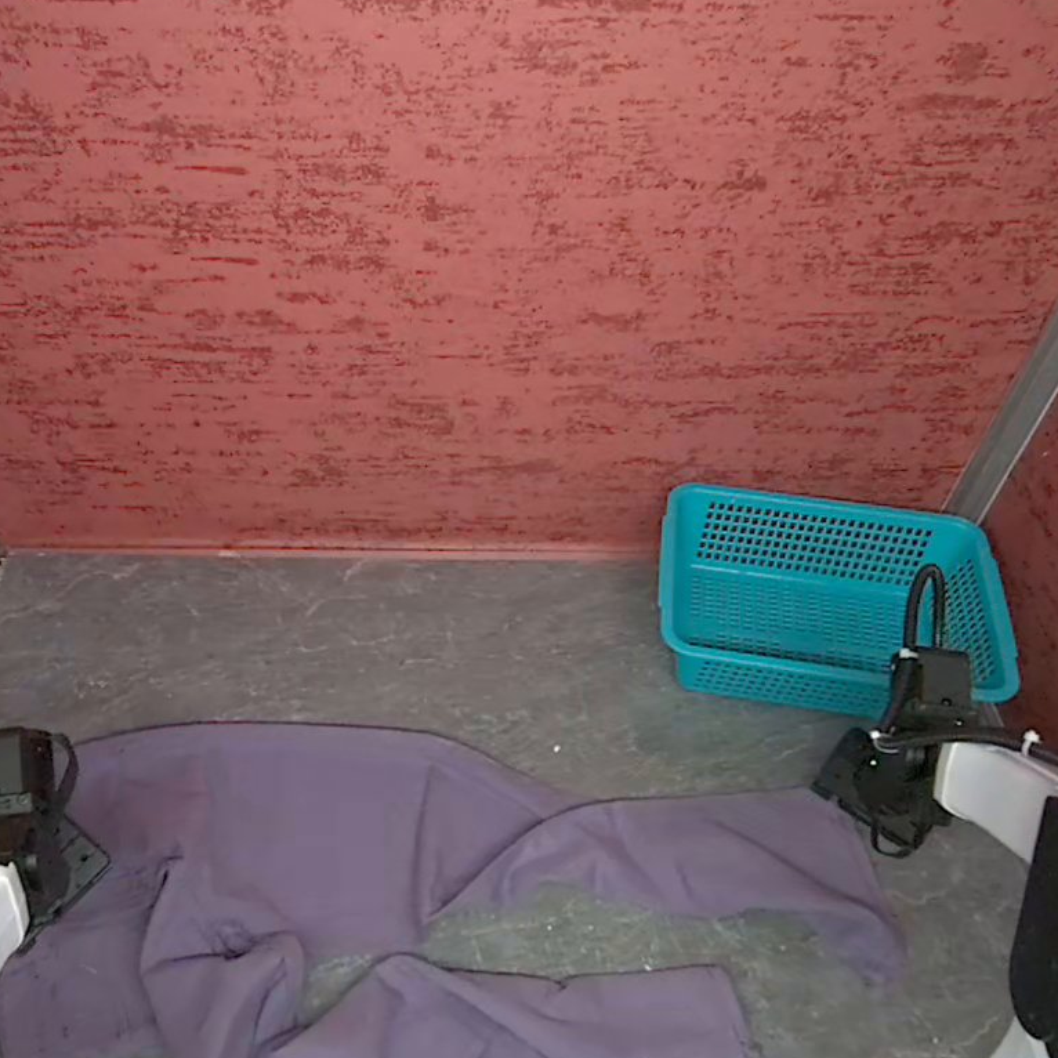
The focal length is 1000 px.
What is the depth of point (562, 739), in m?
1.08
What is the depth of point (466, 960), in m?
0.91
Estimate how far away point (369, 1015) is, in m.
0.84
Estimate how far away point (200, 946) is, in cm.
88.4
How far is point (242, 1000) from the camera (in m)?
0.82
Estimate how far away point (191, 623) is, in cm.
117.1
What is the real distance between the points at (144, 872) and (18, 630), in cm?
39.8
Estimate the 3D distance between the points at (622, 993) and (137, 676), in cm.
61.3
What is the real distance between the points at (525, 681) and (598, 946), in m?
0.32
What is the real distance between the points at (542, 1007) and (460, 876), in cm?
14.0
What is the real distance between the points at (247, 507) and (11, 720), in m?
0.37
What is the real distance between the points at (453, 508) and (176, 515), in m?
0.34
